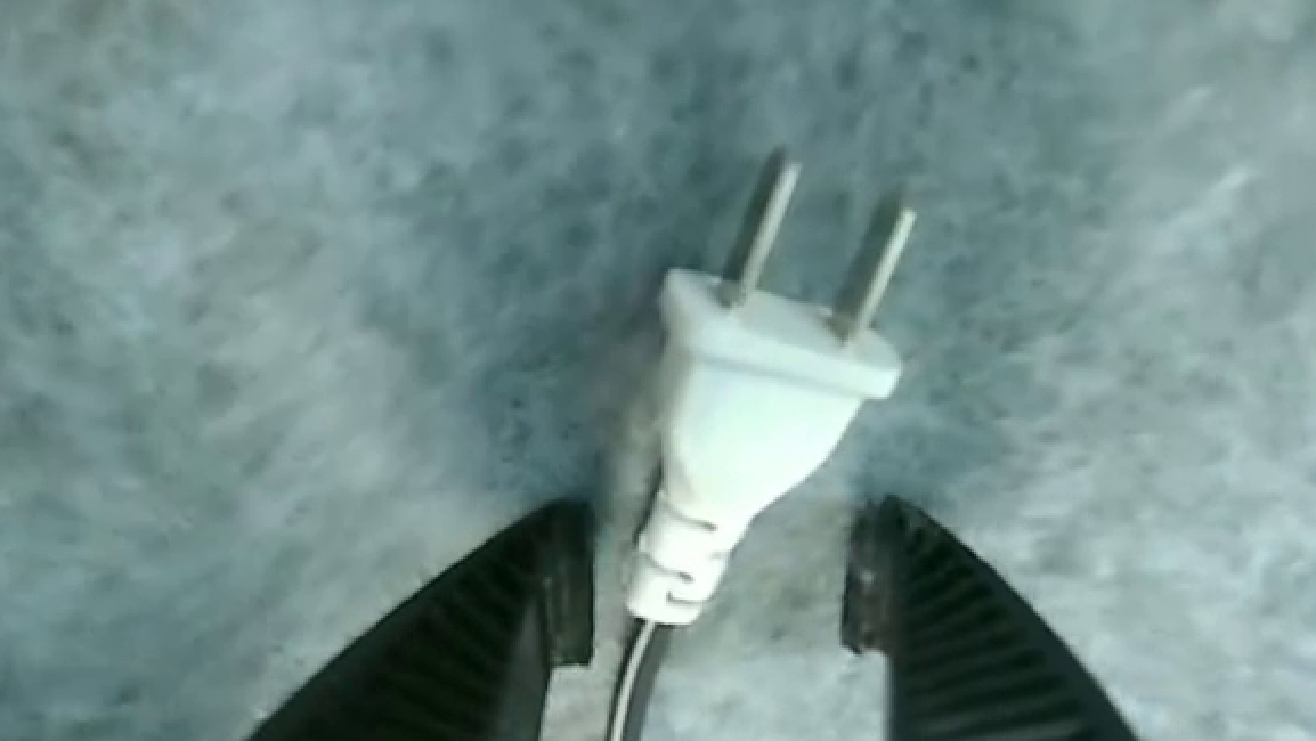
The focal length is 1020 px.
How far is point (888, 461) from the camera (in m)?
0.114
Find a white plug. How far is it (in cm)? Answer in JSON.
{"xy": [767, 377], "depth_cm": 10.1}
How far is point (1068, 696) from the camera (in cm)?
8.7
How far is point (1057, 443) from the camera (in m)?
0.113
